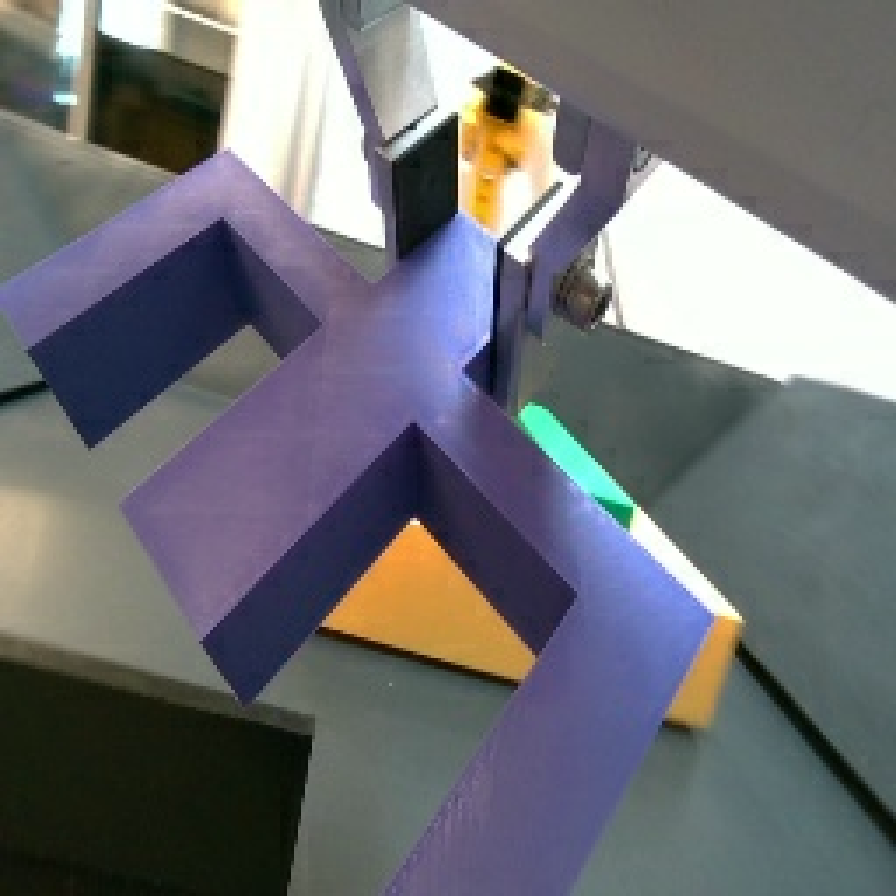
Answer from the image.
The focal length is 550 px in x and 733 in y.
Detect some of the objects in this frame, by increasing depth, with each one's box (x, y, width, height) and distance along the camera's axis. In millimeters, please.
orange block: [322, 511, 420, 217], 266 mm
green block: [518, 402, 119, 126], 402 mm
yellow robot: [462, 66, 94, 168], 567 mm

